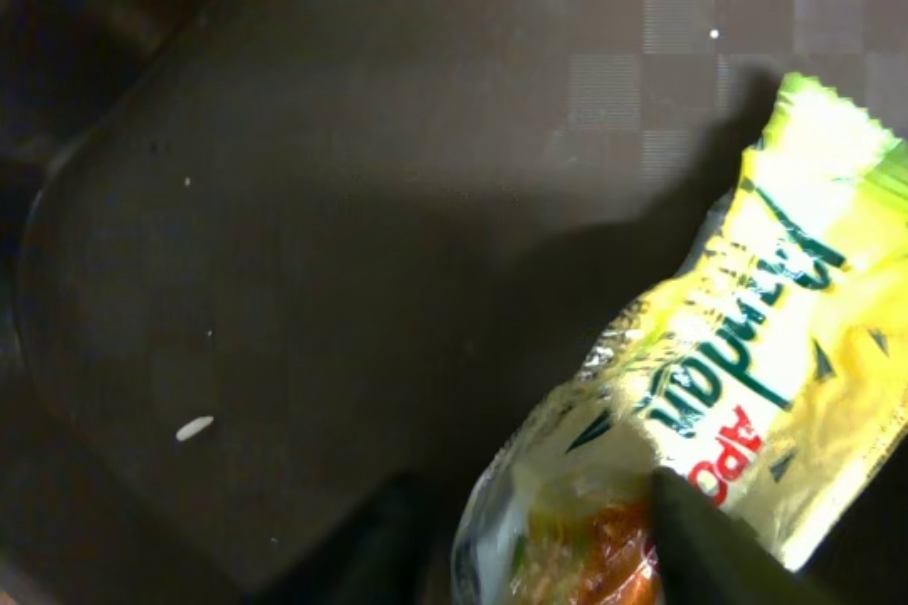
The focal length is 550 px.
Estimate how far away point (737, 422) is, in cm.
7.9
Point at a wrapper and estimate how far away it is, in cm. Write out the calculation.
Location: (764, 375)
Edges: (625, 307), (862, 488)
Size in the image = √((862 - 625)² + (488 - 307)²) = 298 px
True size ≈ 4.1 cm
Distance = focal length × true size / size in the image = 550 × 4.1 / 298 = 7.6 cm
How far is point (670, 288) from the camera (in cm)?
8.3
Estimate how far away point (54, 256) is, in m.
0.097
